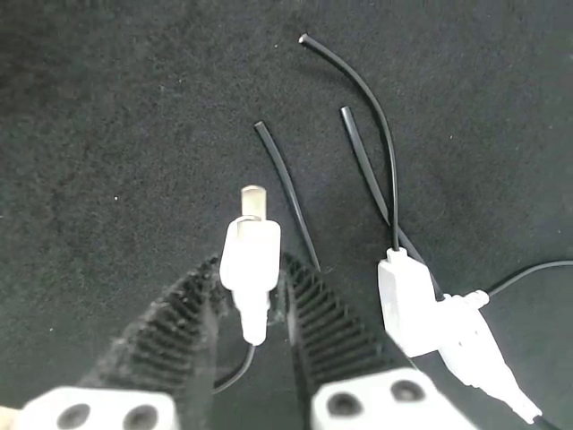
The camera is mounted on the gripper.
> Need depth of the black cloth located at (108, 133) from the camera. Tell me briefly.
From the viewpoint of this photo, the black cloth located at (108, 133) is 18.2 centimetres away.
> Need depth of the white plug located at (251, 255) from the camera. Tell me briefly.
From the viewpoint of this photo, the white plug located at (251, 255) is 12.1 centimetres away.
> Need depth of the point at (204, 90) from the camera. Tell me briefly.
From the viewpoint of this photo, the point at (204, 90) is 18.7 centimetres away.
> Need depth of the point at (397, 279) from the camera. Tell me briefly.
From the viewpoint of this photo, the point at (397, 279) is 21.4 centimetres away.
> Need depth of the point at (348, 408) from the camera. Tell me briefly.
From the viewpoint of this photo, the point at (348, 408) is 7.6 centimetres away.
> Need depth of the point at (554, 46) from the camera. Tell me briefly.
From the viewpoint of this photo, the point at (554, 46) is 22.6 centimetres away.
